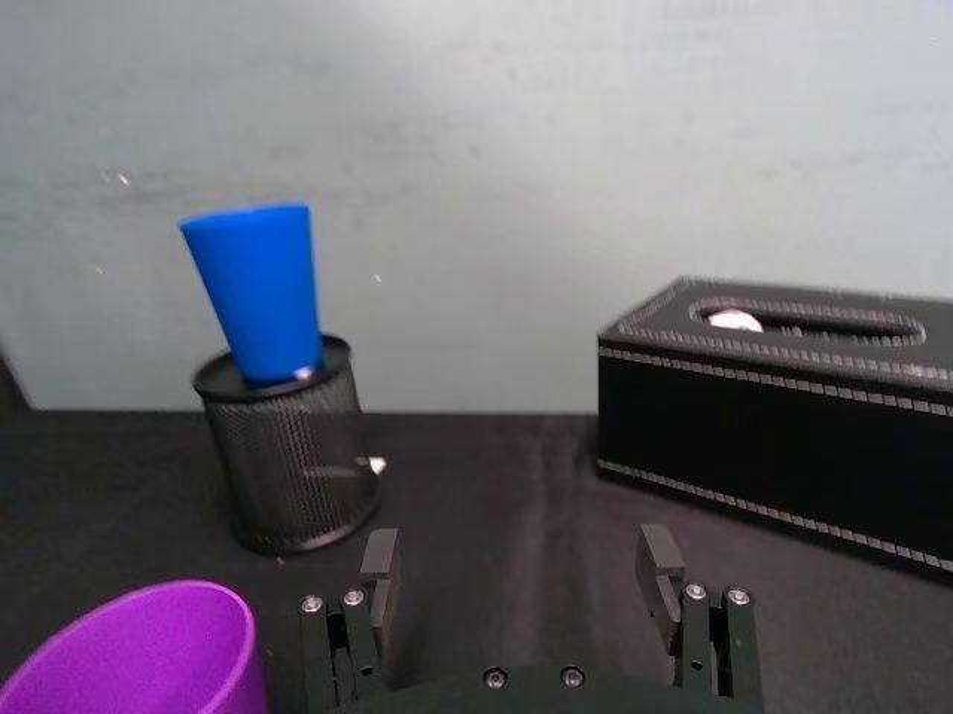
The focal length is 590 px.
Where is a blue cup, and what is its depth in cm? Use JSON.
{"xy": [249, 252], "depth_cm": 27.0}
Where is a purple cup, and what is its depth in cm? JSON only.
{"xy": [167, 647], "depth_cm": 19.4}
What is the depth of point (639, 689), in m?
0.108
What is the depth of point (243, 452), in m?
0.297
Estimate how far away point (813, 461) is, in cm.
27.7
